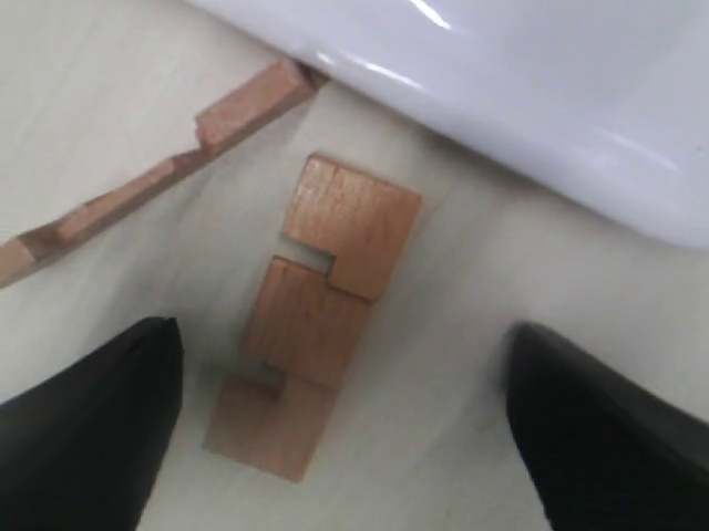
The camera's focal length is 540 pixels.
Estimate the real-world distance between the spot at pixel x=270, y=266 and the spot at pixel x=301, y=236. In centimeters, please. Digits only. 1.0
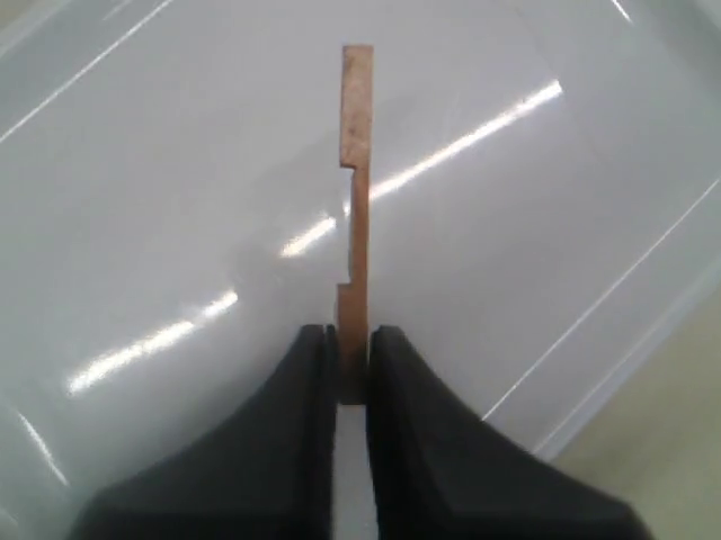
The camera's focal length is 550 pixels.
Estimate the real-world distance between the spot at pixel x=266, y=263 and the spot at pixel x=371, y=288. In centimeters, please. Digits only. 3.2
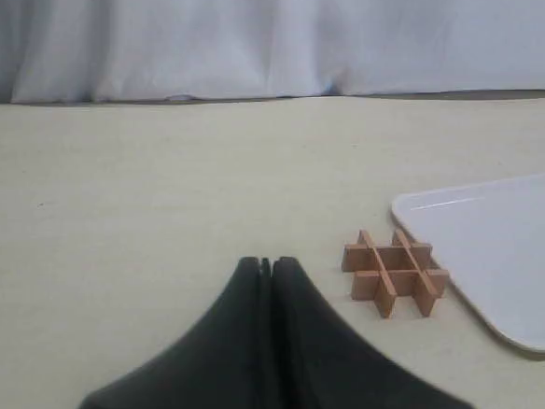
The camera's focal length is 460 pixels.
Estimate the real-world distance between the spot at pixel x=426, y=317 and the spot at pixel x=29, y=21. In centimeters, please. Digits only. 60.5
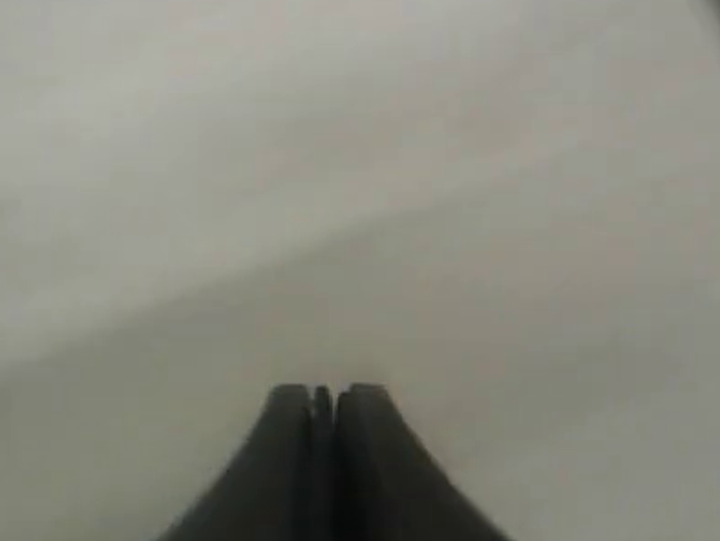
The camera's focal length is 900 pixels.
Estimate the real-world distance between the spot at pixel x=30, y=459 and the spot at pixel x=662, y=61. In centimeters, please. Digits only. 21.3
